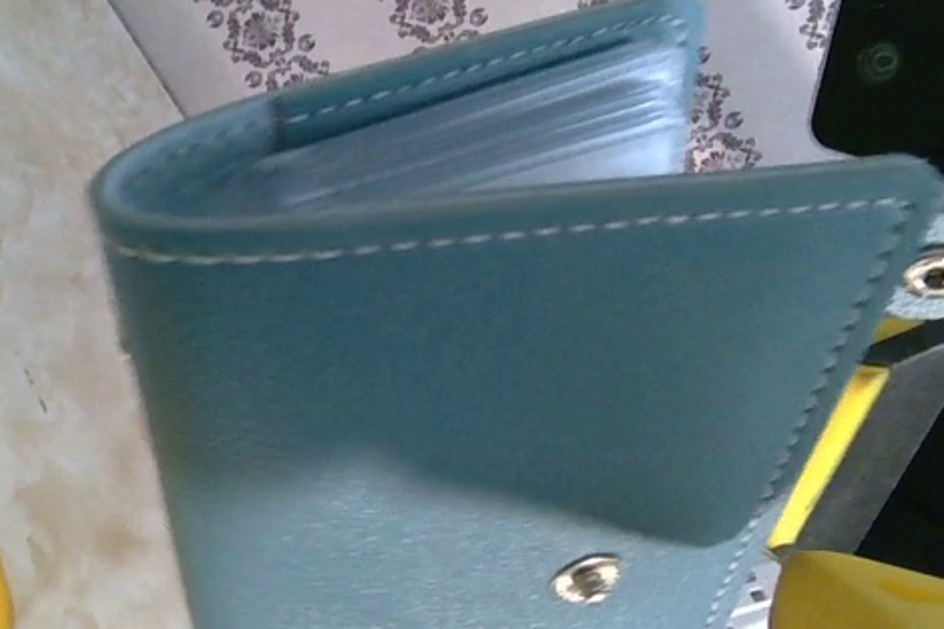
(1) What's the end-effector-frame vertical offset between the gripper's line and the card holder @ (x=487, y=433)?
(a) up 31 millimeters
(b) down 31 millimeters
Solution: a
(2) how much to nudge the hand left or right for the card holder @ (x=487, y=433)
[mm] A rough figure will do.
Solution: Right 8 millimeters
